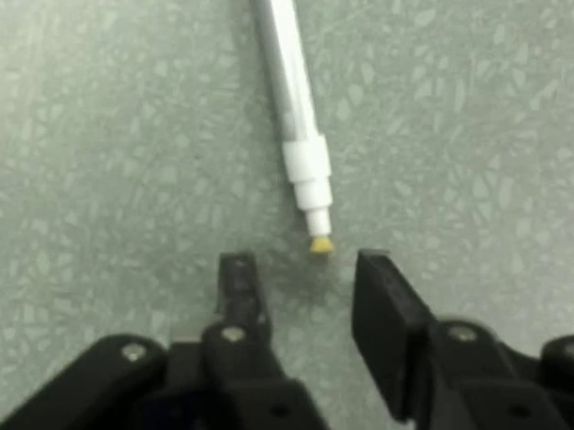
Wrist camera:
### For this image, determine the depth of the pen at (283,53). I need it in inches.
approximately 6.9 inches

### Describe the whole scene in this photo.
A white and silvery pen-like object with a yellowish tip lies on a grey-green speckled surface. Two black gripper fingers reach in from the bottom of the view, with the tip of the object just ahead of the gap between them.

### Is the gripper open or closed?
The gripper is open, with a gap between its two fingers.

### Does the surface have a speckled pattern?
Yes, it does.

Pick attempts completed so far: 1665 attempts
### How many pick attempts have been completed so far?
1665 attempts

